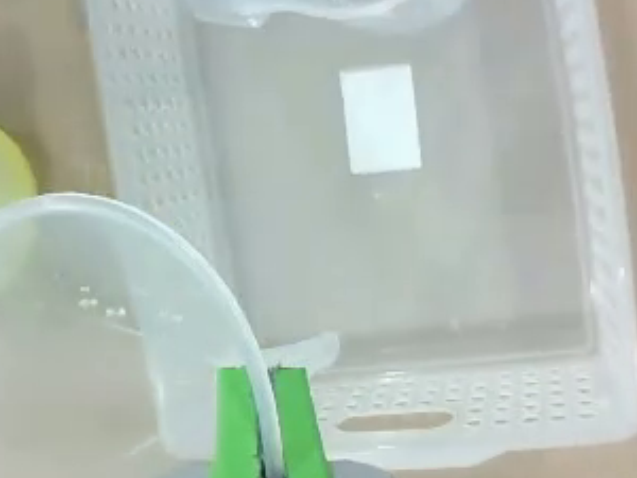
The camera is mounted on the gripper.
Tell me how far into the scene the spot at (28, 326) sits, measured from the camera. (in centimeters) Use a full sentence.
The spot at (28, 326) is at a depth of 16.9 centimeters.

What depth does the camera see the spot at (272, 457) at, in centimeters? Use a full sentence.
The spot at (272, 457) lies at roughly 12.6 centimeters from the camera.

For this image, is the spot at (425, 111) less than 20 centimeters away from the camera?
No

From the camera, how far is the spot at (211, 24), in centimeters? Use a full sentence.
In camera coordinates, the spot at (211, 24) has a depth of 39.0 centimeters.

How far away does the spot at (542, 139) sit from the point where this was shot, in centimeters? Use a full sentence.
The distance from the camera to the spot at (542, 139) is 35.6 centimeters.

